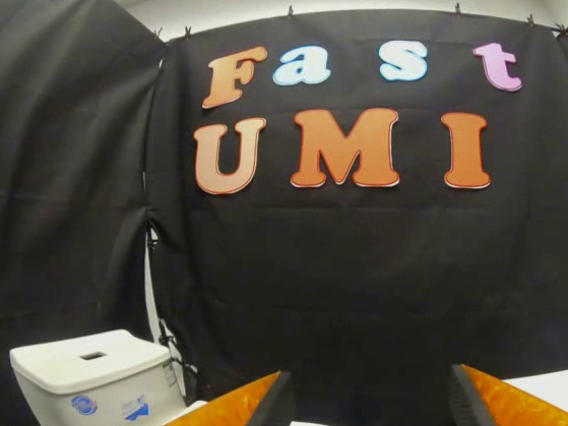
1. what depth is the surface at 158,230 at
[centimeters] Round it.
156 cm
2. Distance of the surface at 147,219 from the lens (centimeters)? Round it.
155 cm
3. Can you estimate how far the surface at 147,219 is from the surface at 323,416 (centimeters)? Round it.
134 cm
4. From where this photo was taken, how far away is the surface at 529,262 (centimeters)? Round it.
101 cm
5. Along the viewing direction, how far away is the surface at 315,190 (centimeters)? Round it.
128 cm
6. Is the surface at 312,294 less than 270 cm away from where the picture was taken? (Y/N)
Y
